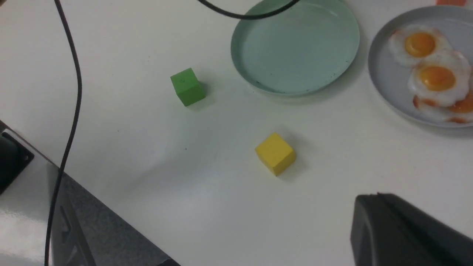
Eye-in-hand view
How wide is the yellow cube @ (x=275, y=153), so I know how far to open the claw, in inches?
1.8 inches
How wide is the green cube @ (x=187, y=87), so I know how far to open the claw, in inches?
1.5 inches
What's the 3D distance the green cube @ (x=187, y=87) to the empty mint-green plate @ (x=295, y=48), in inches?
6.8 inches
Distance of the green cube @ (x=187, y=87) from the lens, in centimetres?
47.5 centimetres
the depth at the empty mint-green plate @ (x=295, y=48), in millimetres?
505 millimetres
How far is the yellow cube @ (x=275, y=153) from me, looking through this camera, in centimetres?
40.9 centimetres
